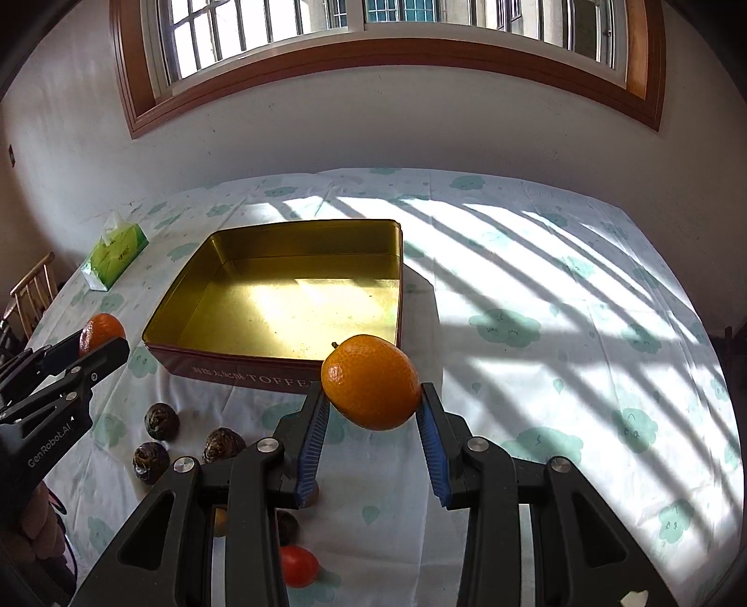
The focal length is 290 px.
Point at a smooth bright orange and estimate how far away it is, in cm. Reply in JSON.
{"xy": [369, 378], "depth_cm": 10.2}
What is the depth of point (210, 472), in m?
0.066
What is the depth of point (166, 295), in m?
0.241
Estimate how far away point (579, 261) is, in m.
0.309
